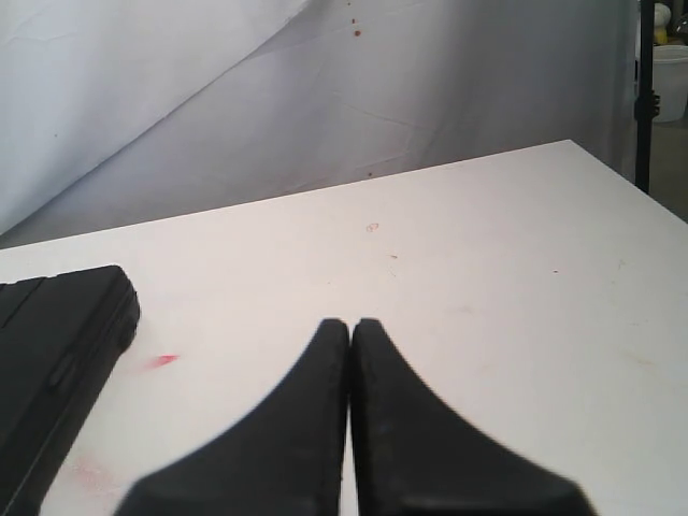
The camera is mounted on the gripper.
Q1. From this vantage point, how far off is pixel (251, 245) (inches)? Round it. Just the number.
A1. 24

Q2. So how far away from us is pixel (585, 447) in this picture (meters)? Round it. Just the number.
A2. 0.33

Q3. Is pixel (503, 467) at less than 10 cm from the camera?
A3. Yes

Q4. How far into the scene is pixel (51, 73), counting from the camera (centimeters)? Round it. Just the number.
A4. 88

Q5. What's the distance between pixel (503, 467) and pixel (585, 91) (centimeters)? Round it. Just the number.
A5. 103

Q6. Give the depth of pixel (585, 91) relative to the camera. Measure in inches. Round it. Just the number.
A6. 38

